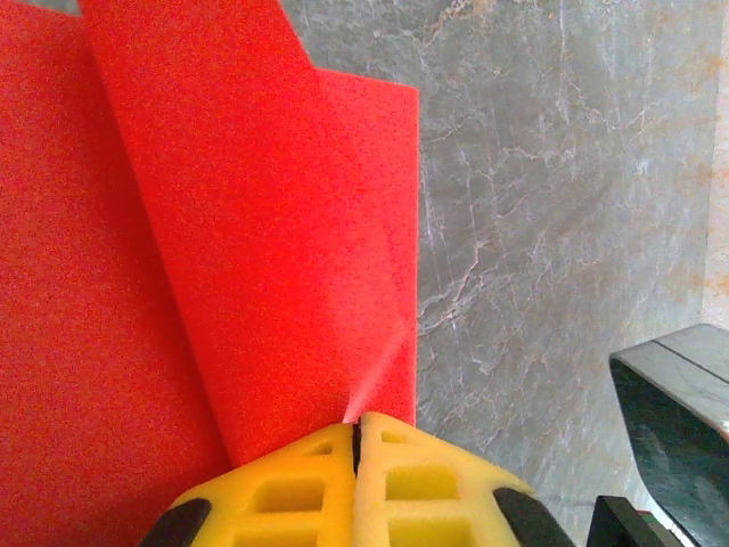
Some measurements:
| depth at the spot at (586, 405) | 0.223 m. |
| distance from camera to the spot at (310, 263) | 0.078 m. |
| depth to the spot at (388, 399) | 0.103 m. |
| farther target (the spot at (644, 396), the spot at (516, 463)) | The spot at (516, 463). |
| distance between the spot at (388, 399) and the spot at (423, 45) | 0.085 m. |
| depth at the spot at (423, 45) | 0.109 m. |
